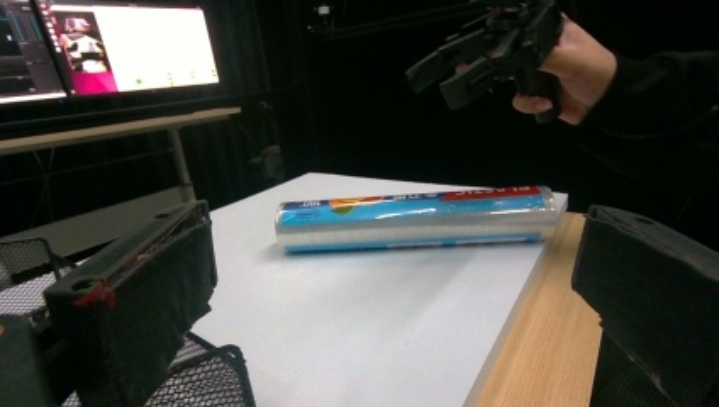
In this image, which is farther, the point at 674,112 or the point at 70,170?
the point at 70,170

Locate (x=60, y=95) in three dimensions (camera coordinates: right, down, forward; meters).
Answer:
(-1.236, -0.446, 1.506)

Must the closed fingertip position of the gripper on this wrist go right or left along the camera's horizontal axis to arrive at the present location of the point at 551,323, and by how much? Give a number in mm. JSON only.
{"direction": "right", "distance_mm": 144}

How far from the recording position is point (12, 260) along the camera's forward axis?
0.338 metres

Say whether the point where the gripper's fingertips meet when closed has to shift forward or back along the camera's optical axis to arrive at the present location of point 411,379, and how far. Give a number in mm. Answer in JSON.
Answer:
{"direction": "forward", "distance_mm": 129}

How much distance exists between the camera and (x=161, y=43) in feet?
5.456

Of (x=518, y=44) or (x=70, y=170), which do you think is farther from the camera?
(x=70, y=170)

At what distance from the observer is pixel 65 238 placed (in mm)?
1574

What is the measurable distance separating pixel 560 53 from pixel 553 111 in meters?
0.073

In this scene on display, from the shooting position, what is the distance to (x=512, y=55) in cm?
28.3

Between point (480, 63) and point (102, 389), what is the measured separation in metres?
0.298

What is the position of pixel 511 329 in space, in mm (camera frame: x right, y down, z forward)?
(120, 100, 291)

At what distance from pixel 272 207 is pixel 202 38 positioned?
153.8 cm

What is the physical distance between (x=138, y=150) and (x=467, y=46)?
190.6 cm

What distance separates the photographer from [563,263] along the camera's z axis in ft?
1.223

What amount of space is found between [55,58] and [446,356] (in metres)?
1.864

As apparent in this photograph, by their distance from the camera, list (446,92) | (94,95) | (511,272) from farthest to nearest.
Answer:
(94,95) → (511,272) → (446,92)

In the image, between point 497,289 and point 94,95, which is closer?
point 497,289

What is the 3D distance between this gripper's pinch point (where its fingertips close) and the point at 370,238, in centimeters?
29.6

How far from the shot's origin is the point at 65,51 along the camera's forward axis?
1455mm

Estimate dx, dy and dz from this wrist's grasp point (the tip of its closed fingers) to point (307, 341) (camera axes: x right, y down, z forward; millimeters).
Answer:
(-50, 100, 174)

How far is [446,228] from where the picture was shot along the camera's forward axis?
0.394 m

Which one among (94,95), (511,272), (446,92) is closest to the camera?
(446,92)

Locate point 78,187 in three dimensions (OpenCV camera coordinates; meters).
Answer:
(-1.297, -0.076, 1.685)

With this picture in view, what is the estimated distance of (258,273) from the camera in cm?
40.2

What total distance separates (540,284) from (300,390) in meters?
0.238

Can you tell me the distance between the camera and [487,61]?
0.285m
